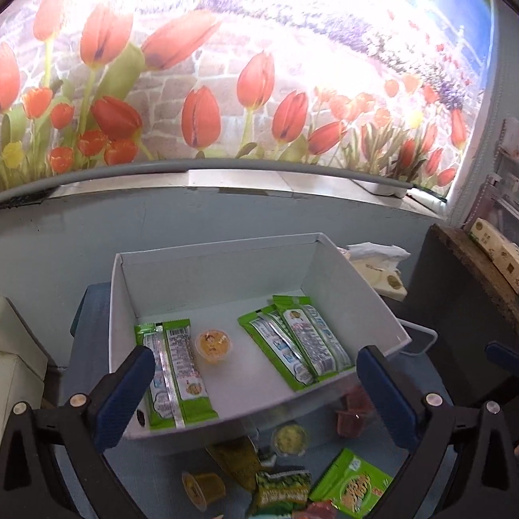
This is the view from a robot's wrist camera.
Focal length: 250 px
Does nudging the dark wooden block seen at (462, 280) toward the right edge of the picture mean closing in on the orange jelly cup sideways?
no
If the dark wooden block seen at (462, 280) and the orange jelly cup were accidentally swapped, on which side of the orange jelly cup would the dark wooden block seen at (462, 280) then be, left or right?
left
